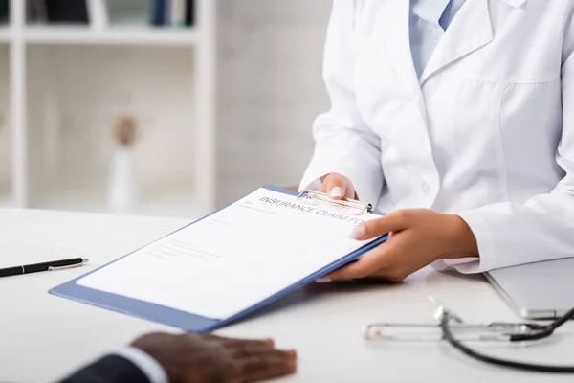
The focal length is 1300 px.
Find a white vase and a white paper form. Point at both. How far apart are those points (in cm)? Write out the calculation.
White vase: pixel (123, 183), depth: about 318.4 cm
White paper form: pixel (234, 257), depth: about 149.5 cm
Difference in the image plane: about 35.3 cm
Depth difference = 318.4 - 149.5 = 168.9 cm
Distance = sqrt(difference in the image plane^2 + depth difference^2) = sqrt(35.3^2 + 168.9^2) = 172.5 cm
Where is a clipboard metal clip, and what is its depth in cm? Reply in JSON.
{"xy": [337, 204], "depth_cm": 163.3}
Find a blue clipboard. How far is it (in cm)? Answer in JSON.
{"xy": [181, 315], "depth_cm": 138.3}
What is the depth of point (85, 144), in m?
3.391
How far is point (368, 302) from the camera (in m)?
1.469
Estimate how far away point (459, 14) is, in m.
1.841
